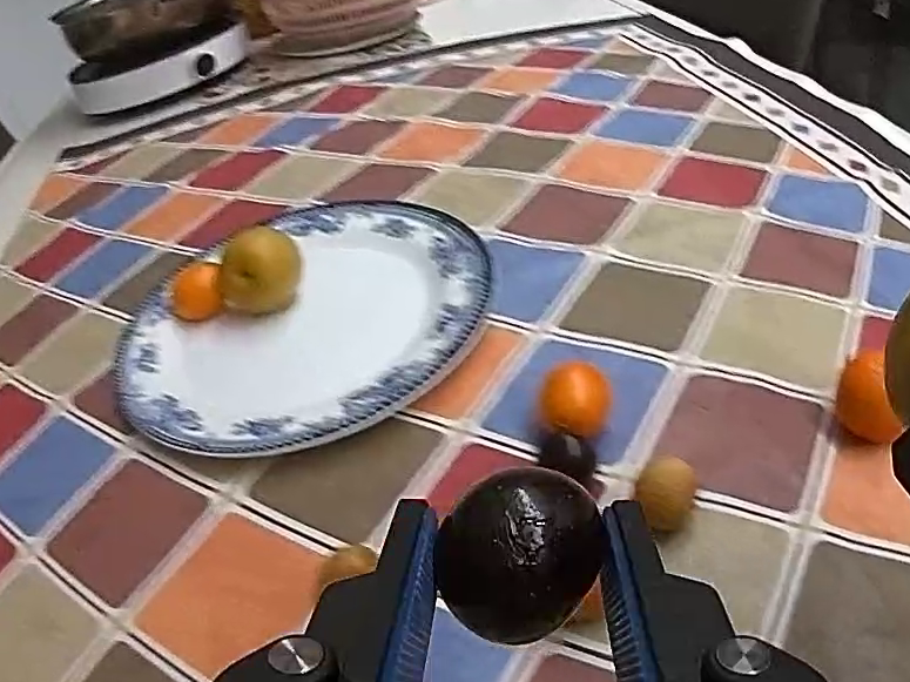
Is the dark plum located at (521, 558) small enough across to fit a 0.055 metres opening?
Yes
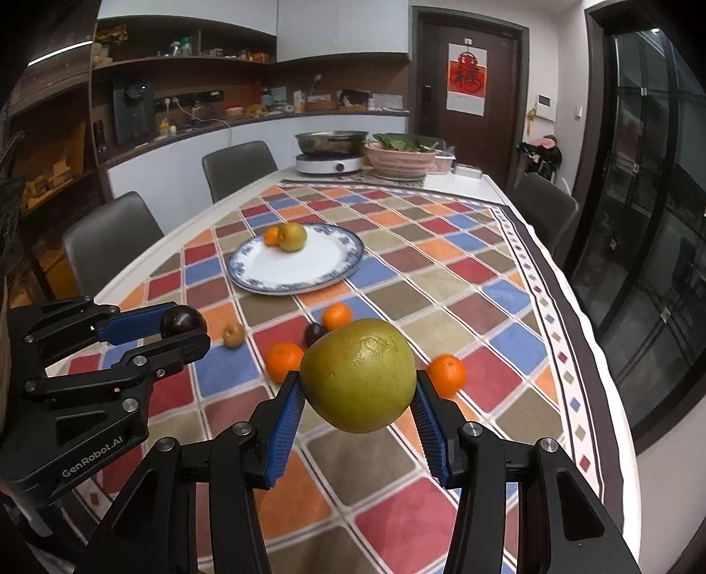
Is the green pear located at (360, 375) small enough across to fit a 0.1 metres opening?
Yes
